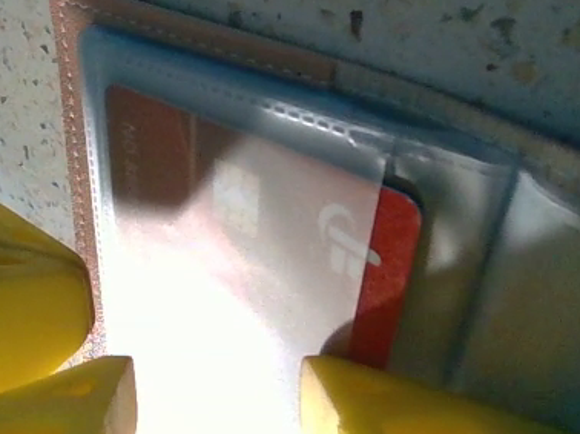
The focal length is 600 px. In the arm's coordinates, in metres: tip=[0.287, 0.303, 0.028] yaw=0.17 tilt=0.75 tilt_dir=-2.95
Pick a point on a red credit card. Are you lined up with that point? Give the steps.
Red credit card: pixel (404, 249)
Spot straight below the gripper: (263, 348)
Error right in the image ≈ 0.021 m
Error up in the image ≈ 0.030 m
Image right, in the arm's axes = (cos(yaw), sin(yaw)) = (cos(0.17), sin(0.17)) = (0.986, 0.169)
Image up, in the arm's axes = (-sin(yaw), cos(yaw)) = (-0.169, 0.986)
Move = error right × image right + error up × image up = 0.021 × (0.986, 0.169) + 0.030 × (-0.169, 0.986) = (0.016, 0.033) m
Target = tip + move = (0.287, 0.303) + (0.016, 0.033) = (0.303, 0.336) m
Distance to move = √(0.016² + 0.033²) = 0.037 m
Lined up (within 0.02 m)? 0.037 ≥ 0.02, so no
